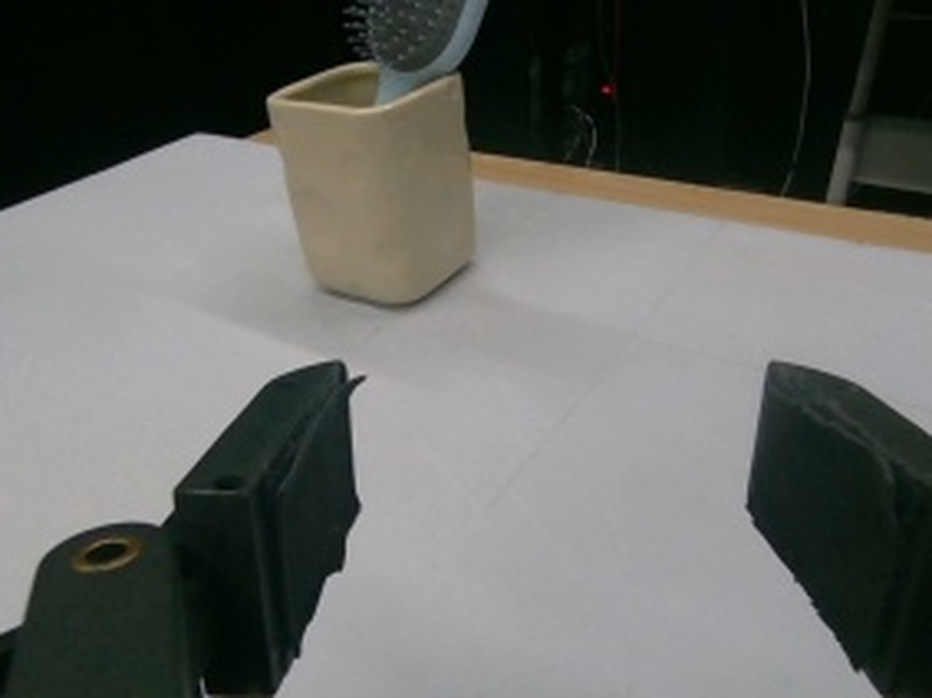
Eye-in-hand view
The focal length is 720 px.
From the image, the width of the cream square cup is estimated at 10 centimetres.
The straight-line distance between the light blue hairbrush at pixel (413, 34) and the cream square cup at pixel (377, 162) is 8 centimetres.
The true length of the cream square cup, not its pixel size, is 14 centimetres.
